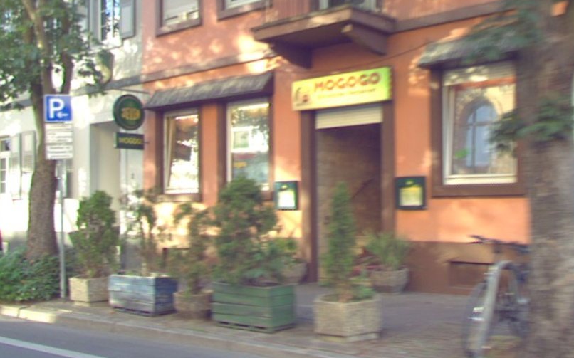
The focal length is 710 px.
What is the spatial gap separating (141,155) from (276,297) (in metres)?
8.42

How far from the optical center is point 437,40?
10934 mm

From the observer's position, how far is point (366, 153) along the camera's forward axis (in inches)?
546

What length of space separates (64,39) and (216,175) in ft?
12.5

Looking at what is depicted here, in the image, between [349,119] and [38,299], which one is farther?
[349,119]

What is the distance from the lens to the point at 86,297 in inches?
419

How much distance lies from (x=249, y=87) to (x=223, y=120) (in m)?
1.21

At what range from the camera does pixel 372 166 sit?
46.0ft

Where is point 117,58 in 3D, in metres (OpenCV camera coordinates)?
(-3.91, -2.71, 16.57)

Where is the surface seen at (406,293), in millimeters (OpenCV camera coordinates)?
(1836, 1707, 10806)

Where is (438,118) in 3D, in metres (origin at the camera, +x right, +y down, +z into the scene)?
(2.33, -0.91, 10.92)

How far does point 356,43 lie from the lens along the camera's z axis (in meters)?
12.0

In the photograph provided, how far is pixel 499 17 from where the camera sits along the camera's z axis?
607 cm

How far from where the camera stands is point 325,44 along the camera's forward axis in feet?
40.7

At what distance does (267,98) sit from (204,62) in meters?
1.87

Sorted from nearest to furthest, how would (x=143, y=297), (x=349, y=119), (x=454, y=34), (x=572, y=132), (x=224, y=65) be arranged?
(x=572, y=132) < (x=143, y=297) < (x=454, y=34) < (x=349, y=119) < (x=224, y=65)

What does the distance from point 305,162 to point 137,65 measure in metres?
5.46

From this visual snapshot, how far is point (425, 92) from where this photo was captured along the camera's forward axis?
11.1 metres

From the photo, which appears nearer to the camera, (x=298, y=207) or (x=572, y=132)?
(x=572, y=132)

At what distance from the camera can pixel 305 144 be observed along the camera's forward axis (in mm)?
12637

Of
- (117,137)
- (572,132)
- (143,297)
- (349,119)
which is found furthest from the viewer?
(117,137)

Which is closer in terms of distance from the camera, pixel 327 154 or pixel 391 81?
pixel 391 81

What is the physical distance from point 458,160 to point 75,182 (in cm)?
1018
